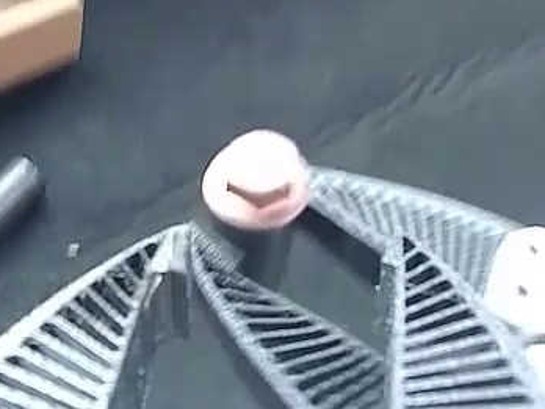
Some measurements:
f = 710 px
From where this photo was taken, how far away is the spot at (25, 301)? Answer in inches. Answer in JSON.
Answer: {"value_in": 10.3}
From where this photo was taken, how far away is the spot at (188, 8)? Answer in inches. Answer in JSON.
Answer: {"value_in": 13.6}
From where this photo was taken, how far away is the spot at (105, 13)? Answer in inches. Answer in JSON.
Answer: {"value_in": 12.9}
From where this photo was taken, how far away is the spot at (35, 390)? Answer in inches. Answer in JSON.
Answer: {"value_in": 3.7}
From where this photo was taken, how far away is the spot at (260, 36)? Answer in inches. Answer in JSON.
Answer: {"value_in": 14.0}
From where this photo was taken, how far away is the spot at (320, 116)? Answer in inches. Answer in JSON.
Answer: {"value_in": 13.7}
